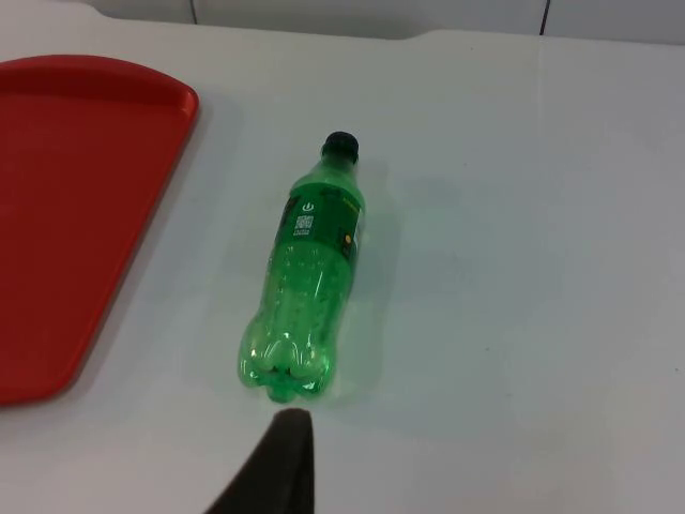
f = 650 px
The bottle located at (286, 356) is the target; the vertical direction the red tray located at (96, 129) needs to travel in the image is down.
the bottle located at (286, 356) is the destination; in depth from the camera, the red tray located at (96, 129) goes closer
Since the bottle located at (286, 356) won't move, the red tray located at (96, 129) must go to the right in the image to meet it.
